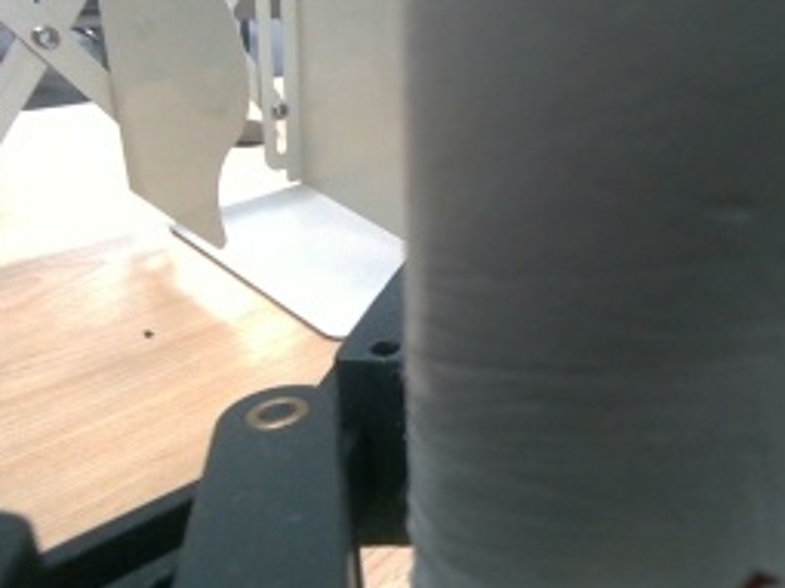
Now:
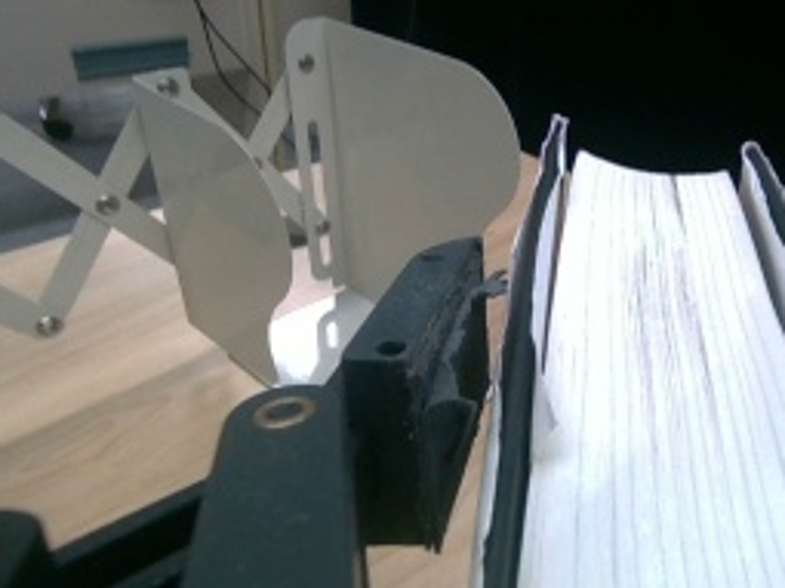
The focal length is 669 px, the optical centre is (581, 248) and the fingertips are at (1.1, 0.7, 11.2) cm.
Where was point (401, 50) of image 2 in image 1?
out of view
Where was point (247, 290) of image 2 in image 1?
[199, 164]
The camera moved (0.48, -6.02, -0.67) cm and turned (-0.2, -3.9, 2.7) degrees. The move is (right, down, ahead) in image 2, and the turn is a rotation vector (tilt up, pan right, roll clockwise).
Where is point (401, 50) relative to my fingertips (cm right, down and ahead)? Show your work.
Match in image 1: out of view, so can't triangulate
Depth by eye ~ 32.3 cm
Right of the camera = (x - centre x) * depth / focal length = (401 - 581) * 32.3 / 669 = -8.7 cm
Down from the camera = (y - centre y) * depth / focal length = (50 - 248) * 32.3 / 669 = -9.6 cm
Offset = (right, down, depth) - fingertips = (-8.7, -9.6, 32.3) - (1.1, 0.7, 11.2) = (-9.8, -10.3, 21.1) cm
Between the fingers? no
